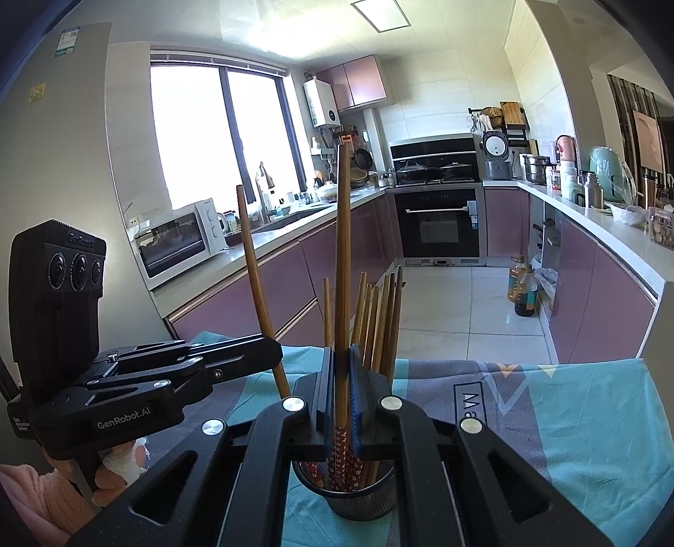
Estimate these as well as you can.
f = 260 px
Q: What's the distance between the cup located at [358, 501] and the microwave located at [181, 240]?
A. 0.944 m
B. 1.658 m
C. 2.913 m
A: A.
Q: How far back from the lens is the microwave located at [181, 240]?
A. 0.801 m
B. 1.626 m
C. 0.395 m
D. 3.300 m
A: A.
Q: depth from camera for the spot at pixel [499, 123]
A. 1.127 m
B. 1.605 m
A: B.
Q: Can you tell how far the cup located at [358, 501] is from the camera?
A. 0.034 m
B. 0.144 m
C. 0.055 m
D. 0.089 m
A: B.
